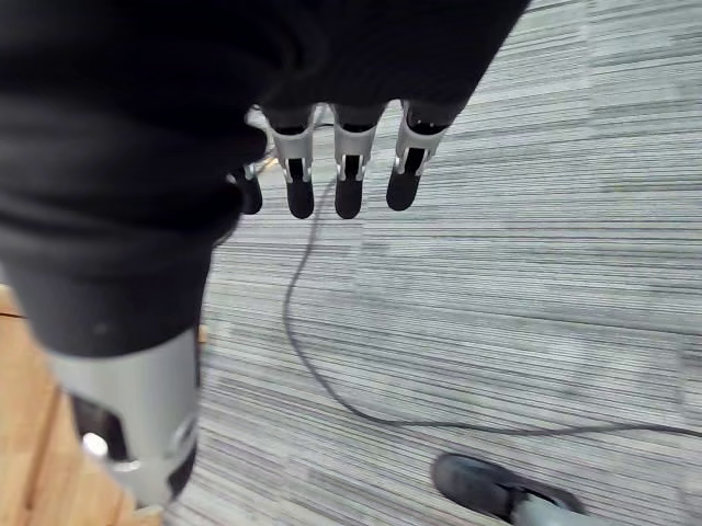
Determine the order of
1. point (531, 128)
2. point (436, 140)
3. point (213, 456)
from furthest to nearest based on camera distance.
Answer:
point (213, 456) > point (531, 128) > point (436, 140)

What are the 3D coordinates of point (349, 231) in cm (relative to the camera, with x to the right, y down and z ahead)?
(1.3, -10.9, 73.0)

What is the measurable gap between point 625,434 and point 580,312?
6.71 inches

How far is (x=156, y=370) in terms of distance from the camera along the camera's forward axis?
0.068 meters

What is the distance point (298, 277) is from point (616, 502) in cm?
62.6

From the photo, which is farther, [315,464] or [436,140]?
[315,464]

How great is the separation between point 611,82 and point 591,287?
0.368m

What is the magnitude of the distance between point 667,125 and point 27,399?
3.519 feet

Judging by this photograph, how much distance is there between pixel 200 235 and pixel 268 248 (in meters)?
0.773

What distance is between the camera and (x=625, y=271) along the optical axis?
509 mm

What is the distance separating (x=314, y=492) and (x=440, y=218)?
0.551 metres

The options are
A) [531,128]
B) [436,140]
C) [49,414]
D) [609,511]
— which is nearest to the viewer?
[436,140]

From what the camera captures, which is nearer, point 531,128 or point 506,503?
point 506,503

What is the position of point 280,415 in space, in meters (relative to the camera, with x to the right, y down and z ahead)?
(-0.125, 0.265, 0.683)

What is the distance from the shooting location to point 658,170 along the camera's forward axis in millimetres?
526

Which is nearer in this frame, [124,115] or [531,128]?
[124,115]

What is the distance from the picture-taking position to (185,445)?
0.266 ft

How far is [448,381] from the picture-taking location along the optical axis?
0.568m

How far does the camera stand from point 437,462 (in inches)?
21.48

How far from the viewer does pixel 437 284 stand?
0.619m

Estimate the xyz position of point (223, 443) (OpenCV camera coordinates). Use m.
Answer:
(-0.252, 0.337, 0.722)

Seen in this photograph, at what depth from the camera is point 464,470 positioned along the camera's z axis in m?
0.520

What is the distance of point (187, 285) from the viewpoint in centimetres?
6.6
